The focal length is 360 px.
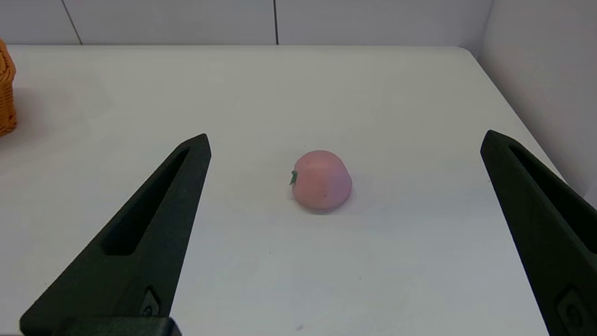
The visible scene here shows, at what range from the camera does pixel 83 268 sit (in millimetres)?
74

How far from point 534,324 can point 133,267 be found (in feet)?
1.018

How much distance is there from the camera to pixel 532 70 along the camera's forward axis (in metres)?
0.507

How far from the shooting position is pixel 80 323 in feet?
0.205

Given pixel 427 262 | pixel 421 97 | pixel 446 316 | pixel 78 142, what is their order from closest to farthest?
pixel 446 316
pixel 427 262
pixel 78 142
pixel 421 97

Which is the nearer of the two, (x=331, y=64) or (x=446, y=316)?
(x=446, y=316)

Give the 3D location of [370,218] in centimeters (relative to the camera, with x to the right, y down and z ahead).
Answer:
(7.3, 5.1, 36.0)

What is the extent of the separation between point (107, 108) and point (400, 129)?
0.433 meters

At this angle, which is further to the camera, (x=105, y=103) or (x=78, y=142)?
(x=105, y=103)

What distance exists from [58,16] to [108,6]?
110 mm

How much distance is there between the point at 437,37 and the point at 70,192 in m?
0.651

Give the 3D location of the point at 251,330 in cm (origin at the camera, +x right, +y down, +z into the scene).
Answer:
(-3.6, 12.6, 28.0)

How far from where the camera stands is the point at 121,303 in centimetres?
6.7

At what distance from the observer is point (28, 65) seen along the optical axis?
67.7 cm

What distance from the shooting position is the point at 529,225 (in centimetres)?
9.2

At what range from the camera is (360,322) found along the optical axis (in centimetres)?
28.0

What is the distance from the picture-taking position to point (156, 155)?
45.2cm

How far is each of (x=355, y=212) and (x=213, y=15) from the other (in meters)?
0.509

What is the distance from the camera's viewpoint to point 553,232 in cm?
8.2

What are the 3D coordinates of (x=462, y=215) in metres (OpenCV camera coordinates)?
(0.167, 0.048, 0.357)

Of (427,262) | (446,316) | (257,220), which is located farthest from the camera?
(257,220)

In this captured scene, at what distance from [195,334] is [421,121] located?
37.8 cm
